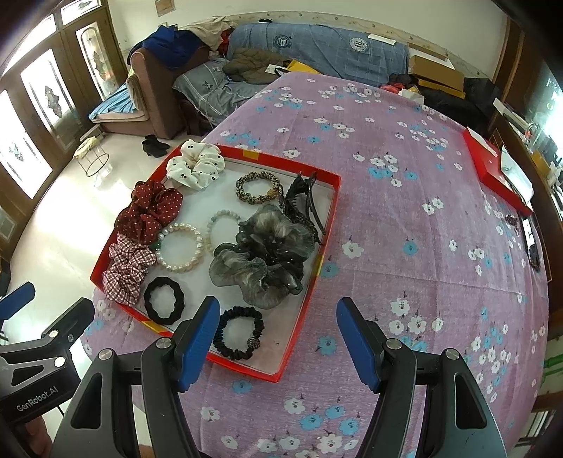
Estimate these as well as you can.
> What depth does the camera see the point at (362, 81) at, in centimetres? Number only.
110.9
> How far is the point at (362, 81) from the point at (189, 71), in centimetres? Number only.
131.0
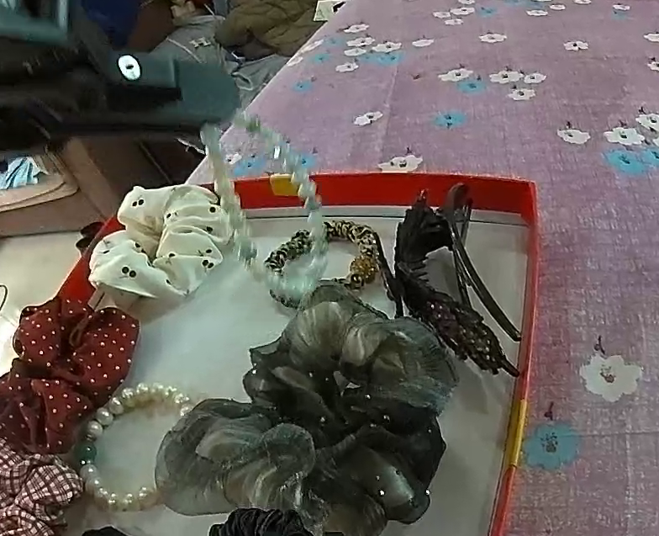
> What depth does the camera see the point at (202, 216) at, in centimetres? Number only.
29.7
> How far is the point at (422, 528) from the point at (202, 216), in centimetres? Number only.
21.0
